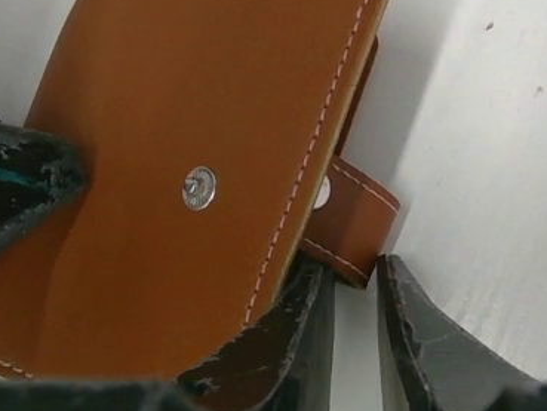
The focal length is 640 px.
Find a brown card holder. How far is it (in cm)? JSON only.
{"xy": [217, 46], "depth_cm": 13.0}
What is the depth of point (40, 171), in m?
0.125
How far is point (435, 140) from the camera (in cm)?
15.9
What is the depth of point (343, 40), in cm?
12.2
